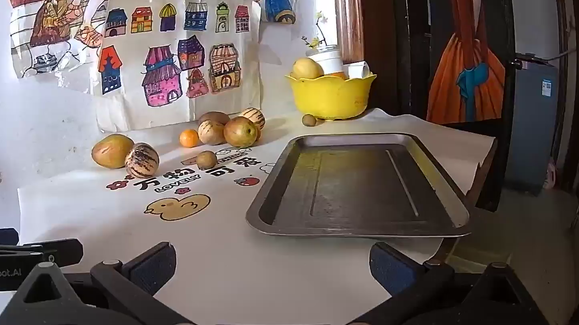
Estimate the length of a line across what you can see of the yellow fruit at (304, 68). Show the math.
True size ≈ 6.2 cm
Opposite edges: (292, 68), (322, 68)
Size in the image = 322 - 292 = 30 px
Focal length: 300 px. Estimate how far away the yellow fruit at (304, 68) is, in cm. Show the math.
Distance from the camera = focal length · true size / size in the image = 300 · 6.2 / 30 = 62.0 cm
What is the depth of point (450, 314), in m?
0.05
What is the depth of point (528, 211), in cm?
123.7
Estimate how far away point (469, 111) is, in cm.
100.0
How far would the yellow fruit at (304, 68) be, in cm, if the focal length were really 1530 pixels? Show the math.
Distance from the camera = focal length · true size / size in the image = 1530 · 6.2 / 30 = 316.2 cm
